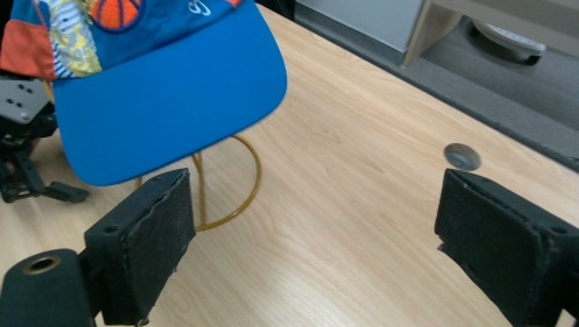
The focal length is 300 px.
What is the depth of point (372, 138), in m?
0.426
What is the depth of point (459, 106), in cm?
139.6
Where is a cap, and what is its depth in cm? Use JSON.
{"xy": [163, 68], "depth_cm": 19.1}
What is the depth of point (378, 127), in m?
0.439
